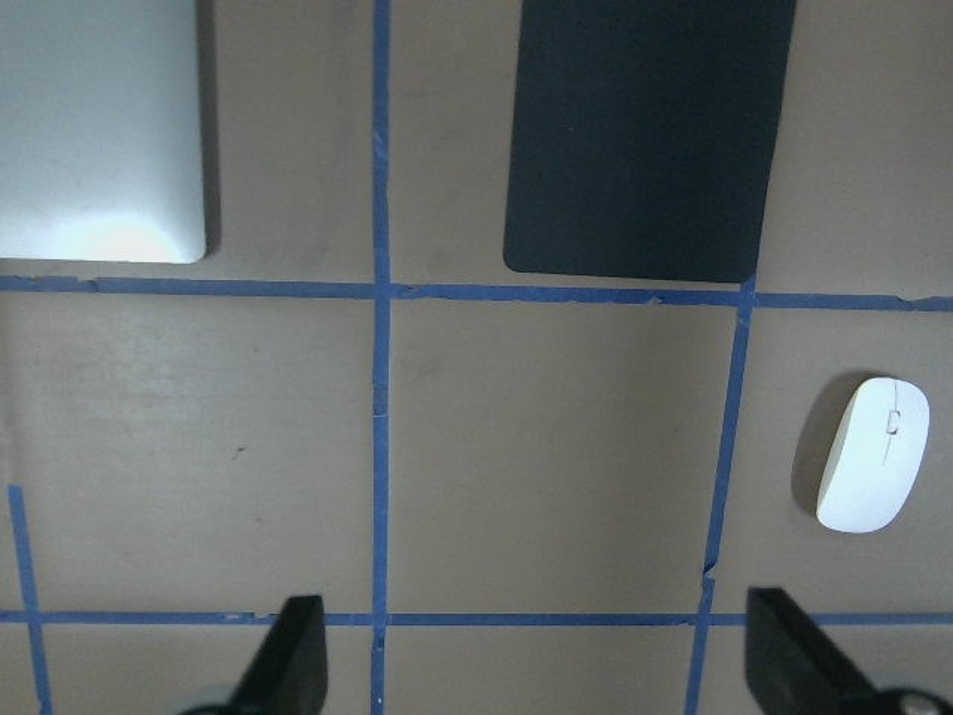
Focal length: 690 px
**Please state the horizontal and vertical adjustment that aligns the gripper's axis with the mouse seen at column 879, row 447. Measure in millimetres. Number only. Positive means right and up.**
+258, -32

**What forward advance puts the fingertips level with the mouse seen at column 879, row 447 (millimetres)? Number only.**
305

